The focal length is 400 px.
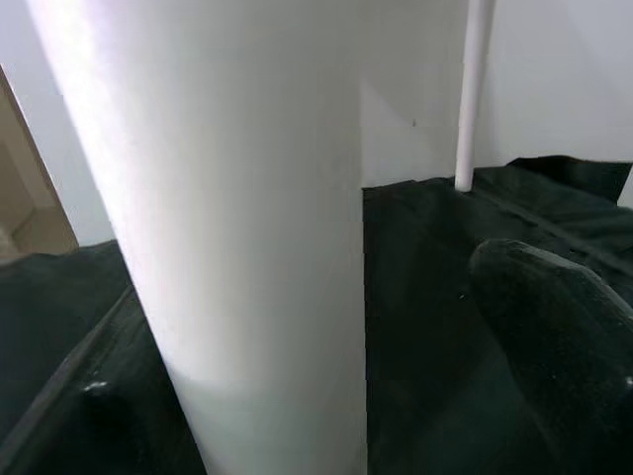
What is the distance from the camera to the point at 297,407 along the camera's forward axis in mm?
62

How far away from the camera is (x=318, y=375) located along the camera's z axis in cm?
6.2

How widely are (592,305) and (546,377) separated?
15 millimetres

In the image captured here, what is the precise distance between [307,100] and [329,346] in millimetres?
36

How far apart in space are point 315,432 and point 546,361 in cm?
4.1

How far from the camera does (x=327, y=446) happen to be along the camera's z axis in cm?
6.8

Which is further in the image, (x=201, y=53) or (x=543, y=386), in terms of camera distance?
(x=543, y=386)

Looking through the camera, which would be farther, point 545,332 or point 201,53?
point 545,332

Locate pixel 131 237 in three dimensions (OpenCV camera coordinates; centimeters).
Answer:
(-2.6, 0.0, 5.6)

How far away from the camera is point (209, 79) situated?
0.05 metres

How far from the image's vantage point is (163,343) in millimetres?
60

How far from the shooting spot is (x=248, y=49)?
0.05 m

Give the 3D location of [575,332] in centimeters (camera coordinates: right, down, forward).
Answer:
(4.0, 1.5, 6.3)

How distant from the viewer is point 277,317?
2.22 inches

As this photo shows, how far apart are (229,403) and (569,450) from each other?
53mm

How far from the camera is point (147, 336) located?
0.06 meters

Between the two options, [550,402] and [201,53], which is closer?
[201,53]

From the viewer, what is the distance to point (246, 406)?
0.06 meters

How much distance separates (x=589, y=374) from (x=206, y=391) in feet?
0.19

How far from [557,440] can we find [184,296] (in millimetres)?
63

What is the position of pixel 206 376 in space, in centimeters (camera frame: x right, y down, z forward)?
(-1.7, 2.1, 5.9)
